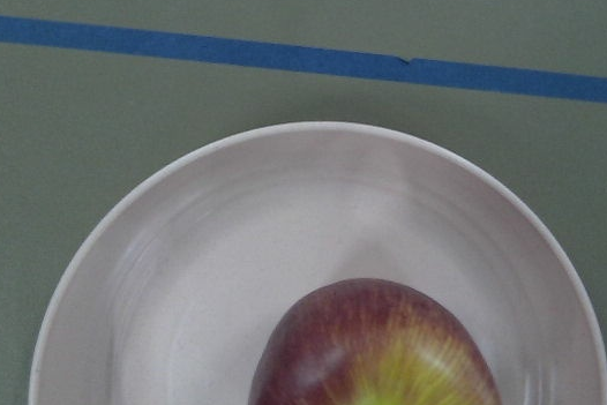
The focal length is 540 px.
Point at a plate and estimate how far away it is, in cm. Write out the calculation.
Position in the image: (172, 295)
Edge pixels: (61, 278), (578, 278)
Size in pixels = 578 − 61 = 517 px
Physical size ≈ 17.6 cm
Depth = focal length × physical size / size in pixels = 540 × 17.6 / 517 = 18.4 cm
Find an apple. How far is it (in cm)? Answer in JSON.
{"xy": [365, 357], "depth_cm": 14.9}
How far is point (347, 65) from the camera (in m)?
0.208
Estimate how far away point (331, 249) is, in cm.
20.4
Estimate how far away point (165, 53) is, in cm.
20.6
